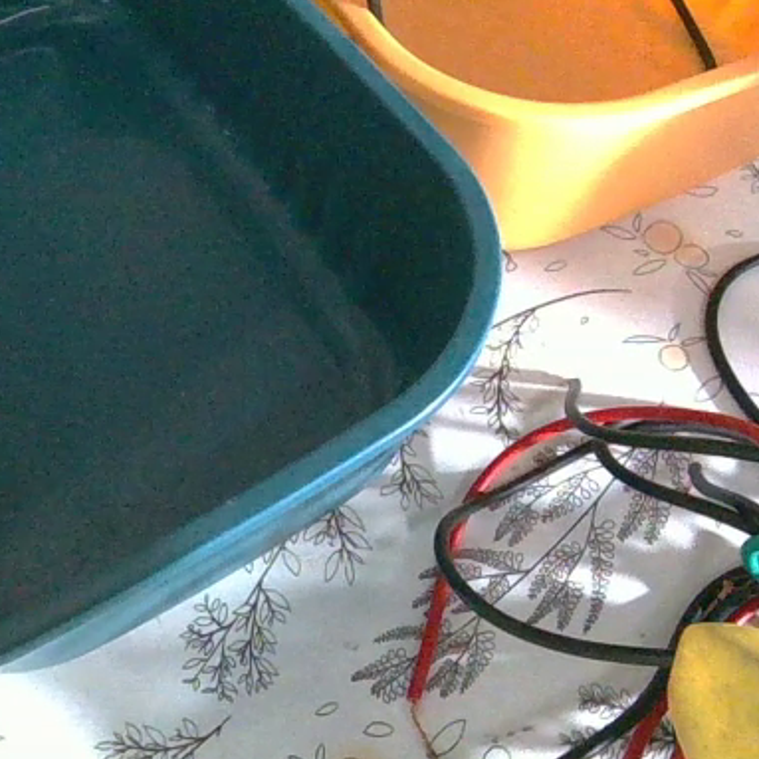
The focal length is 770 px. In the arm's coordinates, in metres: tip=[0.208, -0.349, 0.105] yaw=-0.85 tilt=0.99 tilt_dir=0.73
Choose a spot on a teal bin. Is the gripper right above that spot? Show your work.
Teal bin: at (54, 268)
Going straight down, the gripper lands at: (290, 749)
Error right in the picture ≈ -0.069 m
Error up in the picture ≈ 0.132 m
Picture right, in the arm's axes = (cos(yaw), sin(yaw)) = (cos(-0.85), sin(-0.85)) = (0.660, -0.751)
Picture up, in the arm's axes = (-sin(yaw), cos(yaw)) = (0.751, 0.660)
Move = error right * picture right + error up * picture up = -0.069 * (0.660, -0.751) + 0.132 * (0.751, 0.660) = (0.054, 0.139) m
New position = tip + move = (0.208, -0.349) + (0.054, 0.139) = (0.262, -0.210) m
Length of the move = sqrt(0.054^2 + 0.139^2) = 0.149 m
Lined up (within 0.02 m)? 0.149 >= 0.02, so no
